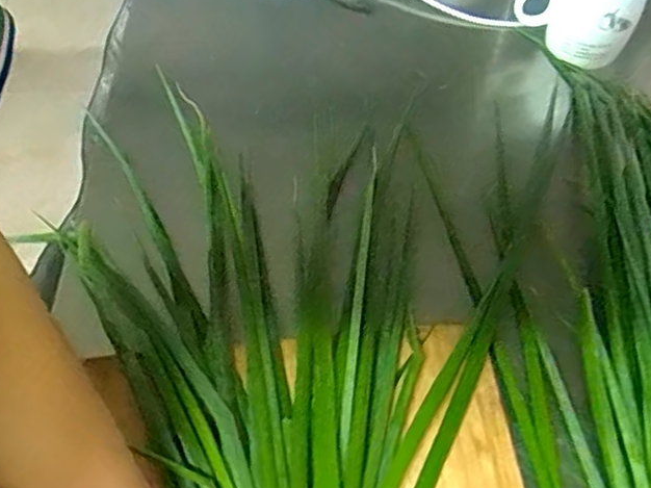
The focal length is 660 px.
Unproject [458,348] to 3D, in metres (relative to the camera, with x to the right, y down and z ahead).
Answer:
(0.099, 0.078, 0.500)

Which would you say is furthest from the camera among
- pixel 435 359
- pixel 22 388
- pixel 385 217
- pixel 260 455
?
pixel 385 217

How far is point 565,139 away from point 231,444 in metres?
0.45

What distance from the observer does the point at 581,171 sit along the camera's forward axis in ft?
2.05

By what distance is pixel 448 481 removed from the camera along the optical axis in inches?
17.83

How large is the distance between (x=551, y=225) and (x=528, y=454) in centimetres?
22.2

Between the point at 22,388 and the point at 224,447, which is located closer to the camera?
the point at 22,388

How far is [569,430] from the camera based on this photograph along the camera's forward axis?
0.49 meters

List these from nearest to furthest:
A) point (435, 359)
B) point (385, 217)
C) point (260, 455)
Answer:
point (260, 455)
point (435, 359)
point (385, 217)

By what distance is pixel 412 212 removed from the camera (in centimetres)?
65.2

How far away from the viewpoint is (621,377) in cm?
48.5

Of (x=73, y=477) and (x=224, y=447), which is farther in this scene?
(x=224, y=447)

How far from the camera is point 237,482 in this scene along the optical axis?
1.429 ft

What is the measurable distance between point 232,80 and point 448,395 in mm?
1133

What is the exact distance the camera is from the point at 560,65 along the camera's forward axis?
707 millimetres

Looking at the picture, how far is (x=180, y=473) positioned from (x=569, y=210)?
0.41m

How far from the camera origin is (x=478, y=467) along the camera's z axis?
1.510 ft

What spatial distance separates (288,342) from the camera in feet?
1.68

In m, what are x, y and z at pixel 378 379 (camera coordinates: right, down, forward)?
(0.038, 0.098, 0.479)

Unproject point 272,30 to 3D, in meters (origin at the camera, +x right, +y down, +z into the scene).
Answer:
(-0.107, -0.430, 1.347)

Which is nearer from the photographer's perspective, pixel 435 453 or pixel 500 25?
pixel 435 453

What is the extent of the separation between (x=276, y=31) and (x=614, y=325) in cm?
100.4

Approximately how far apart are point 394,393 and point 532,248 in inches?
8.25
